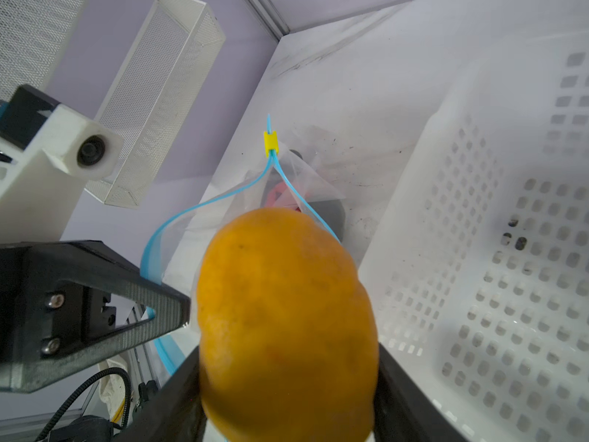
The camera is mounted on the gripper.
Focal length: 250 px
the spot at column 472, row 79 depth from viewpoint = 17.0 cm.
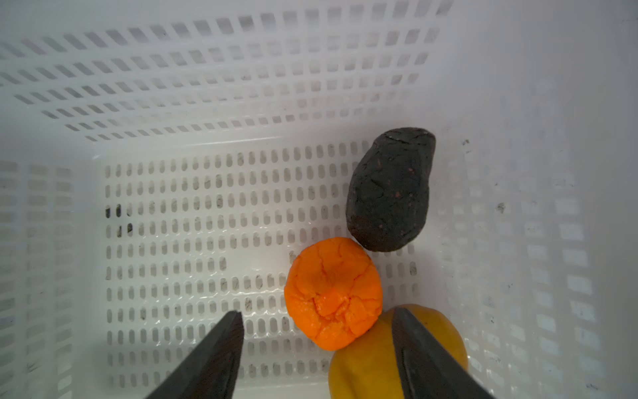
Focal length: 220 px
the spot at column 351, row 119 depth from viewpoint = 18.2 cm.
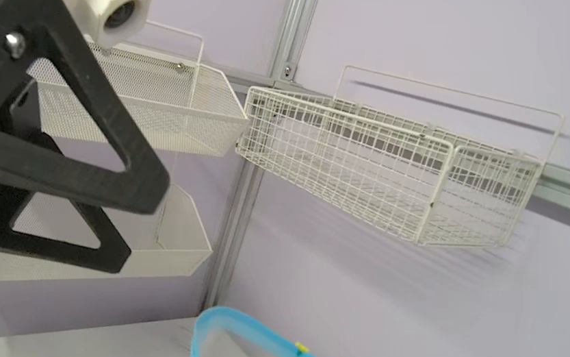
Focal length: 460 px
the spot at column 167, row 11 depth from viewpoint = 62.5 cm.
